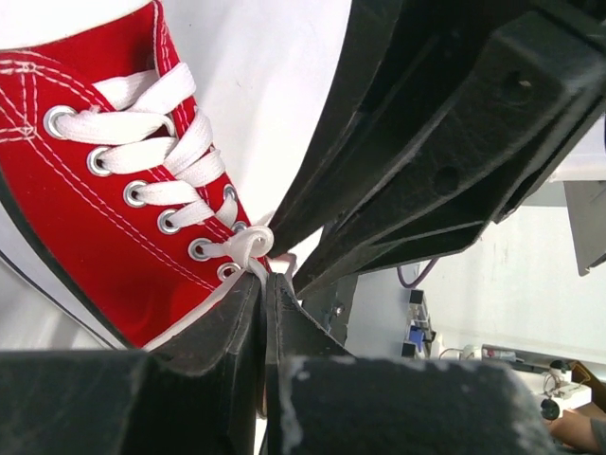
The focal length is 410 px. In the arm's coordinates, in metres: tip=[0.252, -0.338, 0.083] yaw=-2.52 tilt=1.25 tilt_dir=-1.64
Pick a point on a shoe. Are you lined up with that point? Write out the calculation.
Shoe: pixel (53, 122)
Spot straight below the gripper: (189, 269)
Offset right in the image ≈ -0.052 m
Offset up in the image ≈ 0.051 m
Image right, in the arm's axes = (cos(yaw), sin(yaw)) = (cos(-2.52), sin(-2.52)) = (-0.813, -0.582)
Image up, in the arm's axes = (-sin(yaw), cos(yaw)) = (0.582, -0.813)
Move = offset right × image right + offset up × image up = -0.052 × (-0.813, -0.582) + 0.051 × (0.582, -0.813) = (0.072, -0.011) m
Goal = tip + move = (0.252, -0.338) + (0.072, -0.011) = (0.324, -0.349) m
Distance to move = √(0.072² + (-0.011)²) = 0.073 m
Lined up (within 0.02 m)? 0.073 ≥ 0.02, so no
